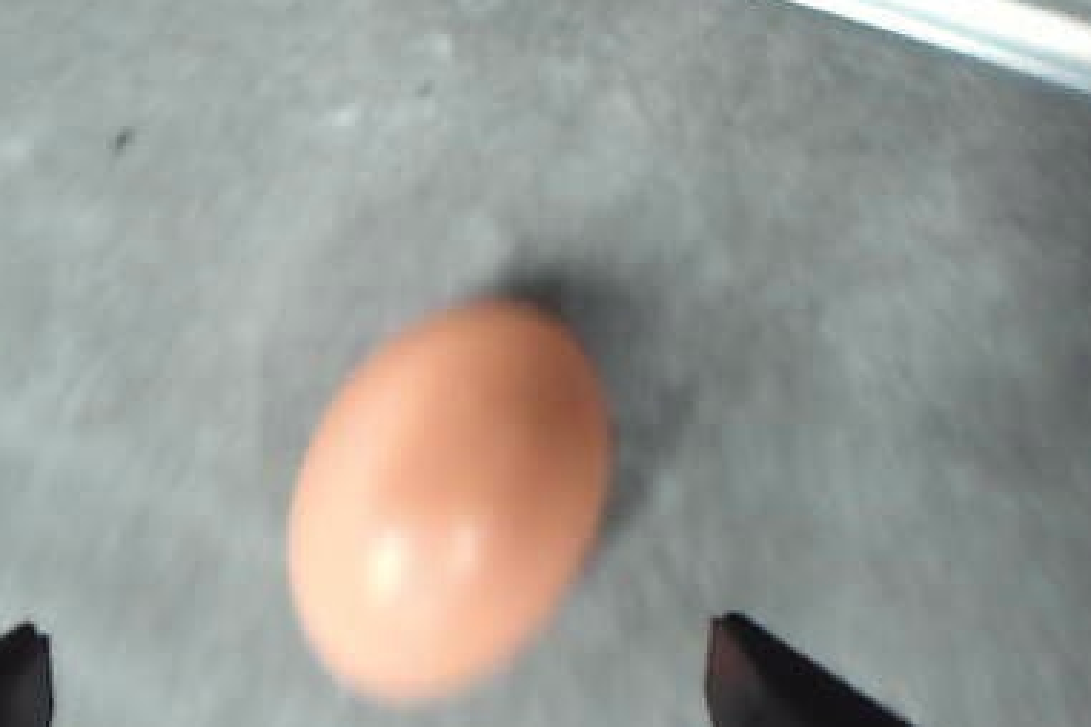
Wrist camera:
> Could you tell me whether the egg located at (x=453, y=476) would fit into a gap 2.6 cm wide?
No.
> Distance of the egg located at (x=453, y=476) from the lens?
About 0.179 m.
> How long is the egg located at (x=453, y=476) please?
About 0.061 m.
